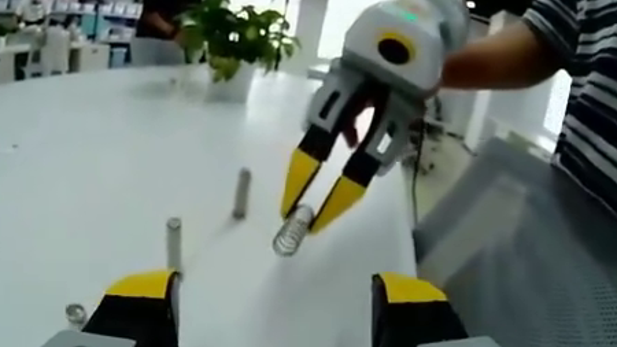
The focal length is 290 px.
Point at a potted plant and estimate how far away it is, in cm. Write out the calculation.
Location: (246, 39)
Opposite edges: (205, 60), (284, 17)
Size in pixels = sqrt((284 - 205)^2 + (60 - 17)^2) = 90 px
True size: about 27.0 cm
Depth = focal length * true size / size in pixels = 290 * 27.0 / 90 = 87.0 cm
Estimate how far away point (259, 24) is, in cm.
81.0
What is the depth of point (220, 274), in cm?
22.9
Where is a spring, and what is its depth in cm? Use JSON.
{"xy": [291, 235], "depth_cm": 17.3}
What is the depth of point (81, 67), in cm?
230.7
